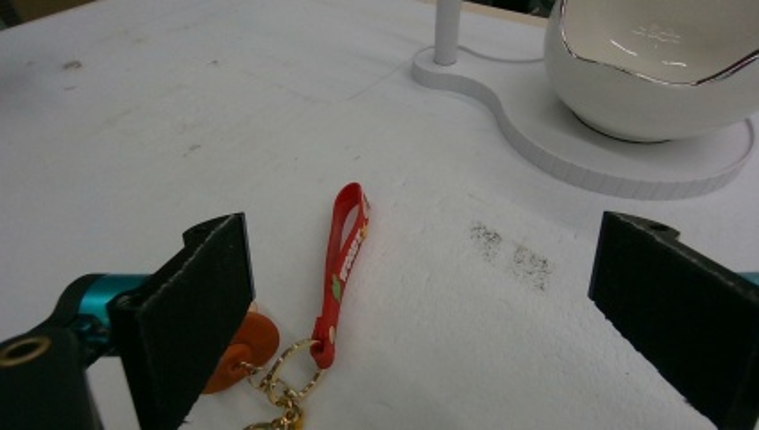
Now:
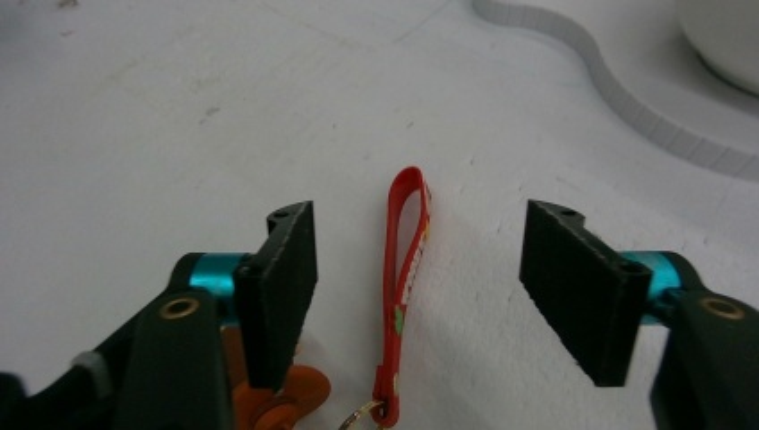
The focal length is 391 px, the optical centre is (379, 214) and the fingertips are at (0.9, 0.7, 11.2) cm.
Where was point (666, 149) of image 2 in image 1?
[550, 173]
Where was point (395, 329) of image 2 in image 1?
[333, 293]
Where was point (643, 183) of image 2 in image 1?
[533, 197]
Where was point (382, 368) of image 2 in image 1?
[320, 319]
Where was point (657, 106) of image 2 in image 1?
[541, 143]
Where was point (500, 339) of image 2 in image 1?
[418, 308]
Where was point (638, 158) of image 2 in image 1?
[529, 180]
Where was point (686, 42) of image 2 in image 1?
[562, 102]
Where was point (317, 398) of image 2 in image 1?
[269, 346]
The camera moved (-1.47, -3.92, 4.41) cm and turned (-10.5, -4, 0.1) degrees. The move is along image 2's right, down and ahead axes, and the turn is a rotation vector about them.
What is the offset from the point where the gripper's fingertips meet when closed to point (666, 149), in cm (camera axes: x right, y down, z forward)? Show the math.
Same point in image 1: (550, 173)
Lens distortion: small
Corrected for the turn = (550, 173) rotated by (10.5, 4, -0.1) degrees = (591, 95)
Disparity in x = 591 - 666 = -75 px
Pixels from centre = 591 - 379 = 212 px
Depth = (focal length · move right - pixels from centre · move ahead) / disparity = (391 · (-1.47) - 212 · 4.41) / (-75) = (-574.77 - 934.92) / (-75) = -1509.69 / (-75) = 20.1 cm
Right of the camera ≈ 15.0 cm
Down from the camera ≈ -3.4 cm
From the fingertips = (right, down, depth) - fingertips = (15.0, -3.4, 20.1) - (0.9, 0.7, 11.2) = (14.1, -4.1, 8.9) cm
Between the fingers? no
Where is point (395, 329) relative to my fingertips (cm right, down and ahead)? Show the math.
Same point in image 1: (333, 293)
Lens distortion: small
Corrected for the turn = (333, 293) rotated by (10.5, 4, -0.1) degrees = (361, 220)
Disparity in y = 220 - 329 = -109 px
Pixels from centre = 220 - 214 = 6 px
Depth = (focal length · move down - pixels from centre · move ahead) / disparity = (391 · (-3.92) - 6 · 4.41) / (-109) = (-1532.72 - 26.46) / (-109) = -1559.18 / (-109) = 14.3 cm
Right of the camera = (x - centre x) · depth / focal length = (395 - 379) · 14.3 / 391 = 0.6 cm
Down from the camera = (y - centre y) · depth / focal length = (329 - 214) · 14.3 / 391 = 4.2 cm
From the fingertips = (right, down, depth) - fingertips = (0.6, 4.2, 14.3) - (0.9, 0.7, 11.2) = (-0.3, 3.5, 3.1) cm
Between the fingers? no
